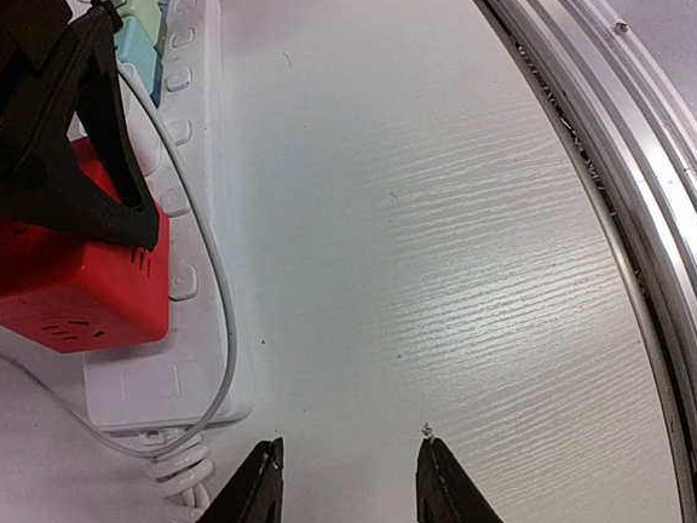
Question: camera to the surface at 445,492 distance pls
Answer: The scene depth at the surface at 445,492 is 7.0 cm.

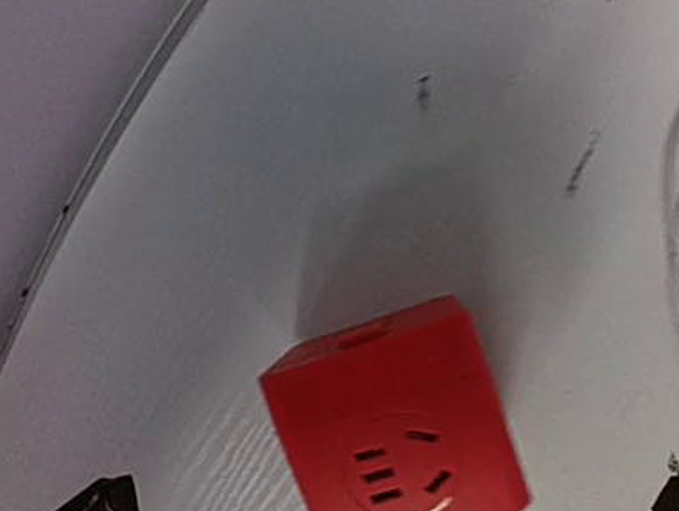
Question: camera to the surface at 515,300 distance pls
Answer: The scene depth at the surface at 515,300 is 21.3 cm.

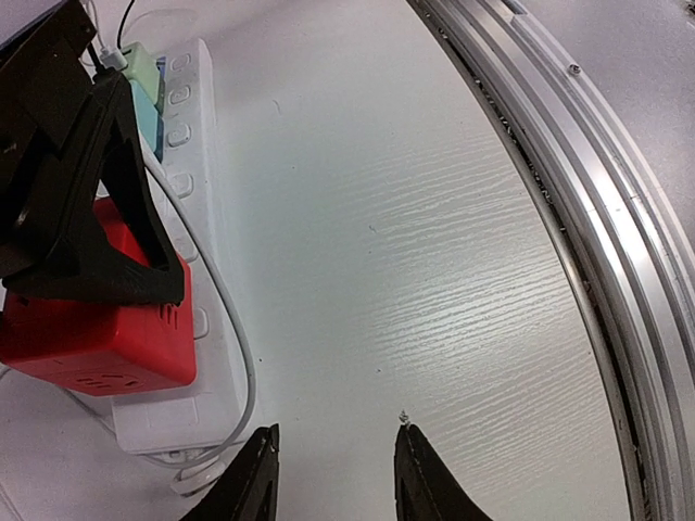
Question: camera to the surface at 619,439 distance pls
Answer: The scene depth at the surface at 619,439 is 16.3 cm.

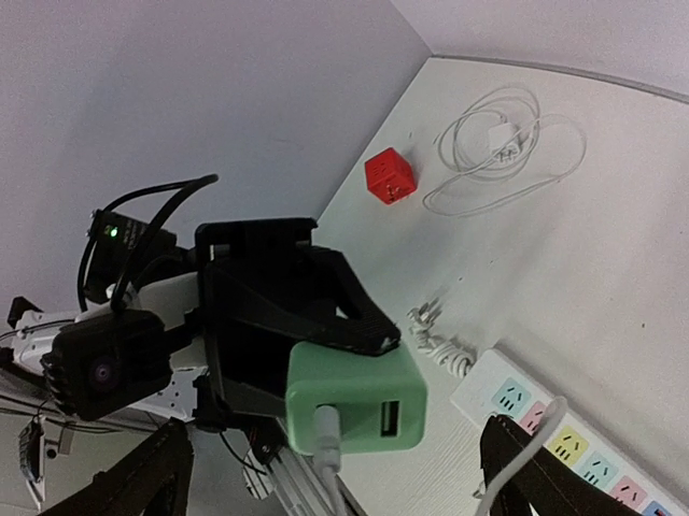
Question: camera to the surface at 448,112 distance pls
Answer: The scene depth at the surface at 448,112 is 59.9 cm.

